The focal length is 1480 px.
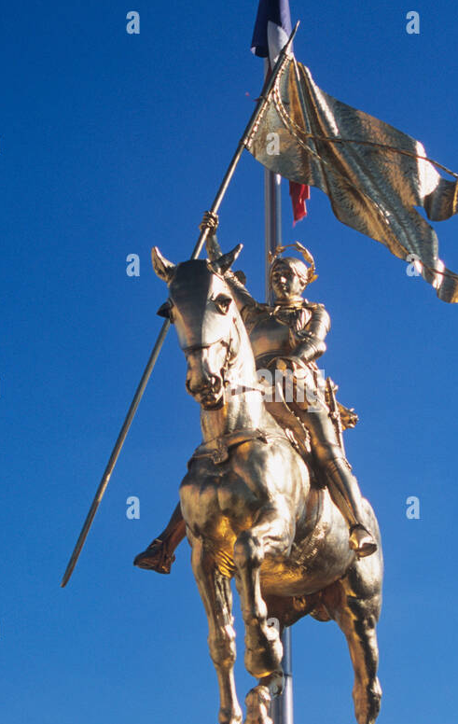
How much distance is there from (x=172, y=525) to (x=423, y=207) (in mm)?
4498

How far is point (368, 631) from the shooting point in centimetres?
1183

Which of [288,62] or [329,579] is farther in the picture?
[288,62]

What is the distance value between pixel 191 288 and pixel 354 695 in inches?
151

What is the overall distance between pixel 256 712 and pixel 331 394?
3.34m

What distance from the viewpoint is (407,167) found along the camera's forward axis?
13931 millimetres

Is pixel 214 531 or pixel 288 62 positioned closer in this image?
pixel 214 531

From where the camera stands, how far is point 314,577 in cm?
1132

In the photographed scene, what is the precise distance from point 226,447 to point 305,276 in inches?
109

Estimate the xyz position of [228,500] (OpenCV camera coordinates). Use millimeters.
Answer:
(-7, 954, 10151)

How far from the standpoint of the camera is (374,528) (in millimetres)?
11850

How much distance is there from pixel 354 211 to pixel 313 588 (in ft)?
13.7

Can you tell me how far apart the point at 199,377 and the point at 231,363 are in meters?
0.50

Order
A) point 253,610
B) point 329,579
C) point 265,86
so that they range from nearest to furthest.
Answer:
point 253,610 < point 329,579 < point 265,86

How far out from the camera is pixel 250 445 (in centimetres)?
1032

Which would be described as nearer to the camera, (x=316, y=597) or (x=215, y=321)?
(x=215, y=321)

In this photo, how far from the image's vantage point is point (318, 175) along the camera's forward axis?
1413 cm

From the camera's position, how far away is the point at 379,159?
1407 cm

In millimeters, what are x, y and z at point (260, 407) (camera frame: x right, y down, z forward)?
(231, 329, 10729)

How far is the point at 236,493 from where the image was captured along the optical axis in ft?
33.3

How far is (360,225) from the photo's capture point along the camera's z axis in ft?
46.3

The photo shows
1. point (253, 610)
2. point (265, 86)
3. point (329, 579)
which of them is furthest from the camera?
point (265, 86)

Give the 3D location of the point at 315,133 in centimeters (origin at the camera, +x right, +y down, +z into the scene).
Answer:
(82, -216, 1411)
